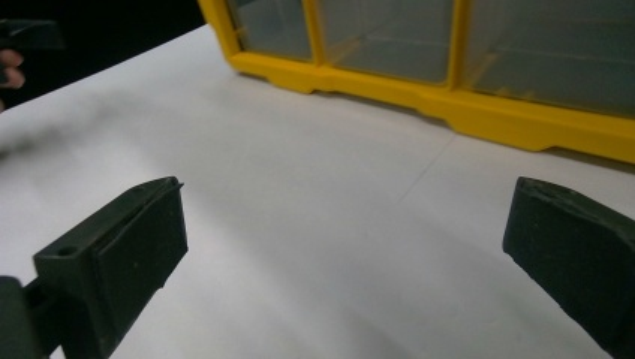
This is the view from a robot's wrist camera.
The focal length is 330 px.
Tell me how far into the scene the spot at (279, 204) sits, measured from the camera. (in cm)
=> That's 20.5 cm.
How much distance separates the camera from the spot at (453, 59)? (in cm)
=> Roughly 20.2 cm.
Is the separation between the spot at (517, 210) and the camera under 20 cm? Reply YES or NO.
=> YES
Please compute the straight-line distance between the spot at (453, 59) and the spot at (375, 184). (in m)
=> I'd say 0.092 m.
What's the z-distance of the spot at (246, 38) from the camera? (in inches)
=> About 13.3 in from the camera.
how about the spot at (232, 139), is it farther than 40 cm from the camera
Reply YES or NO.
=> NO
